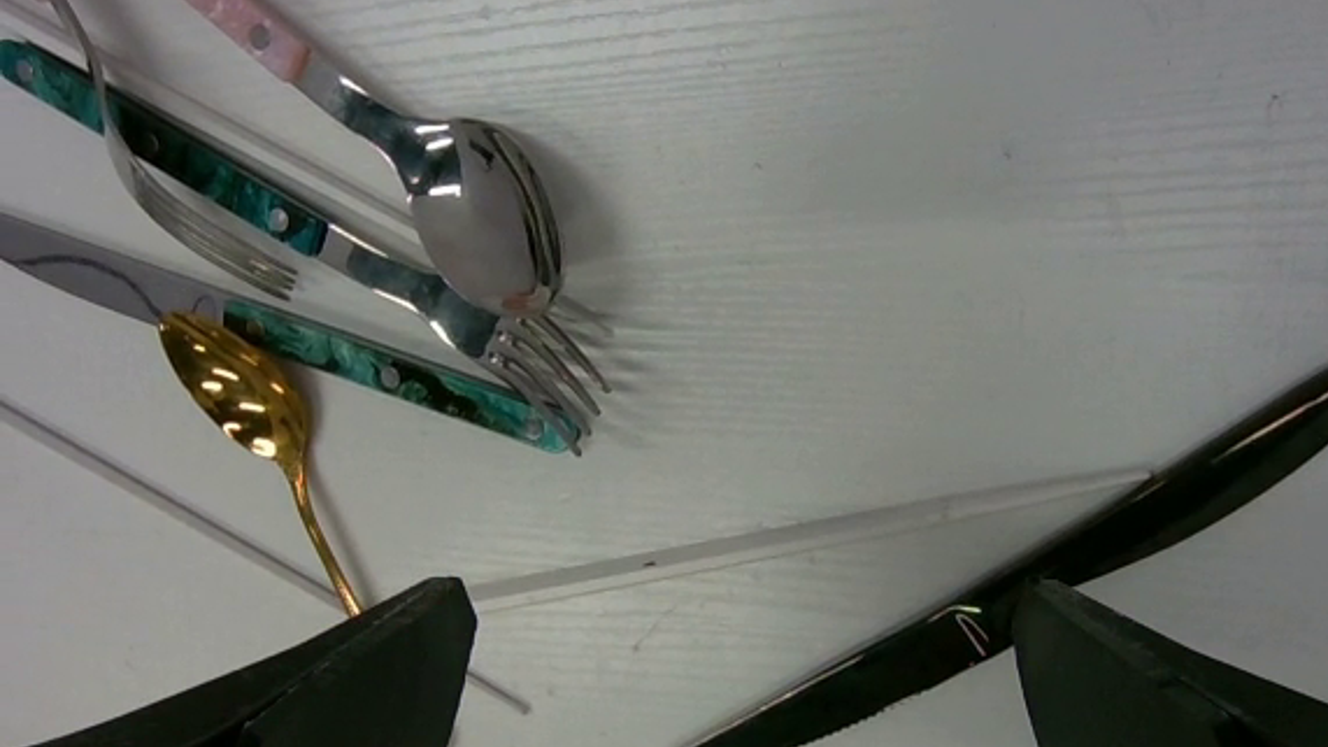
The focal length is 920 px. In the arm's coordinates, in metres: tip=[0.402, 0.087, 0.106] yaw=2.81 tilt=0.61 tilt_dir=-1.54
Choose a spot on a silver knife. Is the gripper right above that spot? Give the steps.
Silver knife: pixel (122, 282)
Going straight down, the gripper lands at: (833, 440)
Error right in the image ≈ -0.224 m
Error up in the image ≈ 0.039 m
Image right, in the arm's axes = (cos(yaw), sin(yaw)) = (cos(2.81), sin(2.81)) = (-0.946, 0.326)
Image up, in the arm's axes = (-sin(yaw), cos(yaw)) = (-0.326, -0.946)
Move = error right · image right + error up · image up = -0.224 · (-0.946, 0.326) + 0.039 · (-0.326, -0.946) = (0.199, -0.110) m
Goal = tip + move = (0.402, 0.087) + (0.199, -0.110) = (0.601, -0.023) m
Length of the move = √(0.199² + (-0.110)²) = 0.227 m
Lined up (within 0.02 m)? 0.227 ≥ 0.02, so no
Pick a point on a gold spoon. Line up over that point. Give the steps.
Gold spoon: pixel (240, 387)
Going straight down, the gripper lands at: (833, 440)
Error right in the image ≈ -0.175 m
Error up in the image ≈ 0.011 m
Image right, in the arm's axes = (cos(yaw), sin(yaw)) = (cos(2.81), sin(2.81)) = (-0.946, 0.326)
Image up, in the arm's axes = (-sin(yaw), cos(yaw)) = (-0.326, -0.946)
Move = error right · image right + error up · image up = -0.175 · (-0.946, 0.326) + 0.011 · (-0.326, -0.946) = (0.162, -0.067) m
Goal = tip + move = (0.402, 0.087) + (0.162, -0.067) = (0.564, 0.020) m
Length of the move = √(0.162² + (-0.067)²) = 0.175 m
Lined up before moving (within 0.02 m)? 0.175 ≥ 0.02, so no
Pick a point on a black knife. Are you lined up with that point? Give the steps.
Black knife: pixel (1226, 473)
Going straight down, the gripper lands at: (833, 440)
Error right in the image ≈ 0.096 m
Error up in the image ≈ -0.002 m
Image right, in the arm's axes = (cos(yaw), sin(yaw)) = (cos(2.81), sin(2.81)) = (-0.946, 0.326)
Image up, in the arm's axes = (-sin(yaw), cos(yaw)) = (-0.326, -0.946)
Move = error right · image right + error up · image up = 0.096 · (-0.946, 0.326) + (-0.002) · (-0.326, -0.946) = (-0.090, 0.033) m
Goal = tip + move = (0.402, 0.087) + (-0.090, 0.033) = (0.312, 0.120) m
Length of the move = √((-0.090)² + 0.033²) = 0.096 m
Lined up (within 0.02 m)? 0.096 ≥ 0.02, so no
